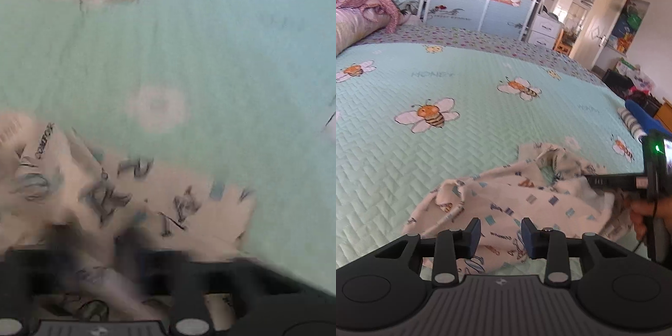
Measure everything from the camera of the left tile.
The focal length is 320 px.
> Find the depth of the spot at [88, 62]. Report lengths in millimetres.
271 millimetres.
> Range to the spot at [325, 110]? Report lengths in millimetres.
301 millimetres.
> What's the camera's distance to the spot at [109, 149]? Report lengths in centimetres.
21.1 centimetres.
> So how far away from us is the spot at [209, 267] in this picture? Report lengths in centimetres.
8.7 centimetres.
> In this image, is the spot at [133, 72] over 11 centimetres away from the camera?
Yes.
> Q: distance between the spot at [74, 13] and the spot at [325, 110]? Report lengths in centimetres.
30.0 centimetres.
